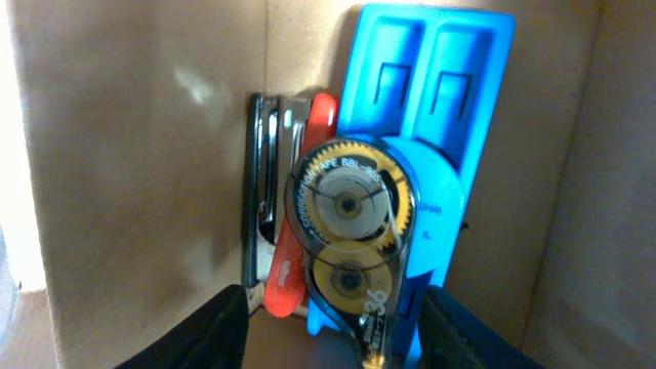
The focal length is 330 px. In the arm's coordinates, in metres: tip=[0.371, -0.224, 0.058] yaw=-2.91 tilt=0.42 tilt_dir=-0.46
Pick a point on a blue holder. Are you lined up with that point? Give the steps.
Blue holder: at (441, 62)
Where the gripper would land: (348, 269)
Gap right in the image ≈ 0.025 m
Gap up in the image ≈ 0.071 m
Image right, in the arm's axes = (cos(yaw), sin(yaw)) = (cos(-2.91), sin(-2.91)) = (-0.973, -0.230)
Image up, in the arm's axes = (-sin(yaw), cos(yaw)) = (0.230, -0.973)
Move = gap right × image right + gap up × image up = 0.025 × (-0.973, -0.230) + 0.071 × (0.230, -0.973) = (-0.008, -0.075) m
Target = tip + move = (0.371, -0.224) + (-0.008, -0.075) = (0.363, -0.299) m
Distance to move = √((-0.008)² + (-0.075)²) = 0.075 m
Lined up (within 0.02 m)? 0.075 ≥ 0.02, so no
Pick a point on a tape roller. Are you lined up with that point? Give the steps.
Tape roller: at (354, 236)
Where the gripper would land: (348, 269)
Gap right in the image ≈ 0.001 m
Gap up in the image ≈ 0.012 m
Image right, in the arm's axes = (cos(yaw), sin(yaw)) = (cos(-2.91), sin(-2.91)) = (-0.973, -0.230)
Image up, in the arm's axes = (-sin(yaw), cos(yaw)) = (0.230, -0.973)
Move = gap right × image right + gap up × image up = 0.001 × (-0.973, -0.230) + 0.012 × (0.230, -0.973) = (0.002, -0.012) m
Target = tip + move = (0.371, -0.224) + (0.002, -0.012) = (0.373, -0.236) m
Distance to move = √(0.002² + (-0.012)²) = 0.012 m
Lined up (within 0.02 m)? 0.012 < 0.02, so yes
